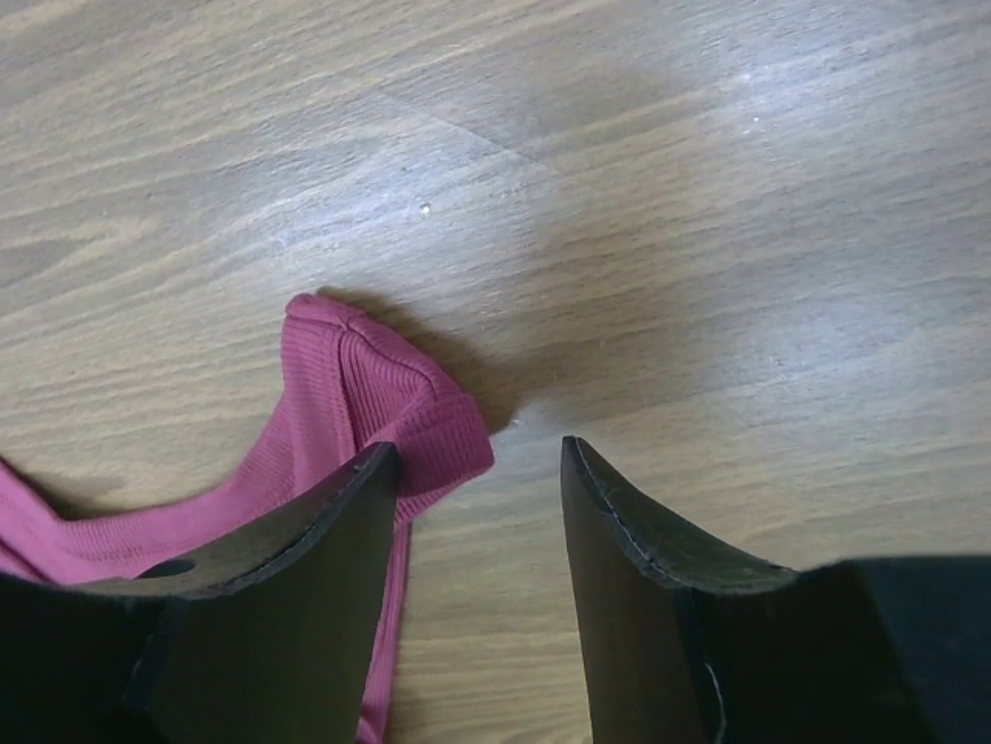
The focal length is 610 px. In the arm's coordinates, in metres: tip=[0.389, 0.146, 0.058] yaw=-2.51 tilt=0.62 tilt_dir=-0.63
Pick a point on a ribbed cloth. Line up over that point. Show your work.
Ribbed cloth: at (363, 388)
Going straight down, the gripper lands at: (495, 426)
Offset right in the picture ≈ -0.038 m
Offset up in the picture ≈ 0.009 m
Picture right, in the arm's axes = (cos(yaw), sin(yaw)) = (cos(-2.51), sin(-2.51)) = (-0.807, -0.590)
Picture up, in the arm's axes = (-sin(yaw), cos(yaw)) = (0.590, -0.807)
Move = offset right × picture right + offset up × picture up = -0.038 × (-0.807, -0.590) + 0.009 × (0.590, -0.807) = (0.036, 0.015) m
New position = tip + move = (0.389, 0.146) + (0.036, 0.015) = (0.425, 0.161) m
Distance to move = √(0.036² + 0.015²) = 0.039 m
Lined up before the move (within 0.02 m)? 0.039 ≥ 0.02, so no
